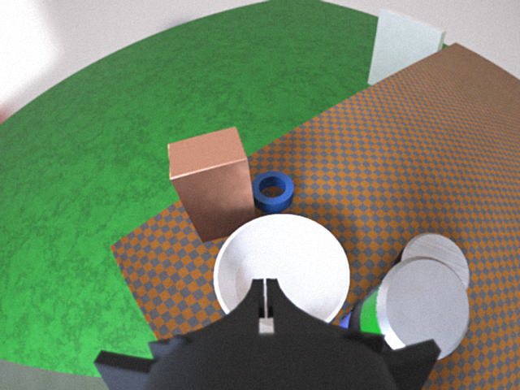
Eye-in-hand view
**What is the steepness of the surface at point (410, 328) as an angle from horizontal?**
Around 0 degrees.

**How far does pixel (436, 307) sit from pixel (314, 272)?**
Around 144 millimeters.

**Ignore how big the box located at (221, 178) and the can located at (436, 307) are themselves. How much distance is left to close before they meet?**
Around 134 millimeters.

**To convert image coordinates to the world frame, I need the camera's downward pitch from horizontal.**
Around 53 degrees.

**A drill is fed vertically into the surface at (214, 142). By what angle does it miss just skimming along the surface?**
Around 90 degrees.

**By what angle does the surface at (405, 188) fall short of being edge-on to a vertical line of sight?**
Around 90 degrees.

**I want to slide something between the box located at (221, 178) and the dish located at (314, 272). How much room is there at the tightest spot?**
Around 11 millimeters.

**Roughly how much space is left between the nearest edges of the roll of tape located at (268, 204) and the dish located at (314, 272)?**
Around 29 millimeters.

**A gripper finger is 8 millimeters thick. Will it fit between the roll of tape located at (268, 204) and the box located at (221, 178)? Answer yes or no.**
No.

